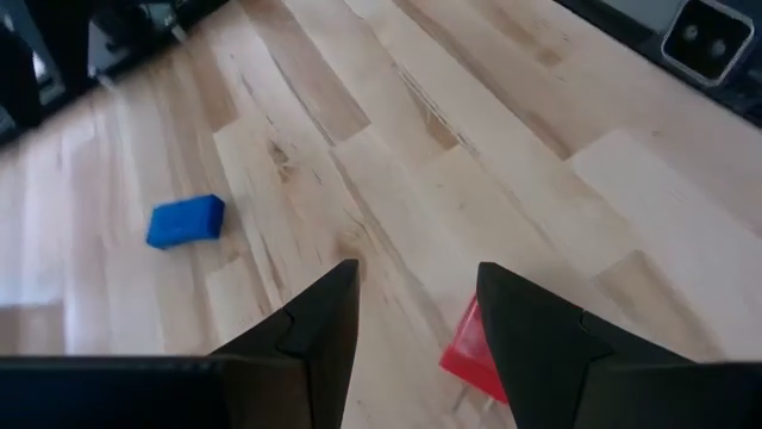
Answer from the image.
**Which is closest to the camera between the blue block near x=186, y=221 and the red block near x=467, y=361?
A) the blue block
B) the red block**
B)

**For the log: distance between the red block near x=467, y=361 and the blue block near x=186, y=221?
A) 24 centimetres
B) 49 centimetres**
A)

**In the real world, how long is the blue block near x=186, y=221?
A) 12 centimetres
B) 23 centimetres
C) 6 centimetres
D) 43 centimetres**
C)

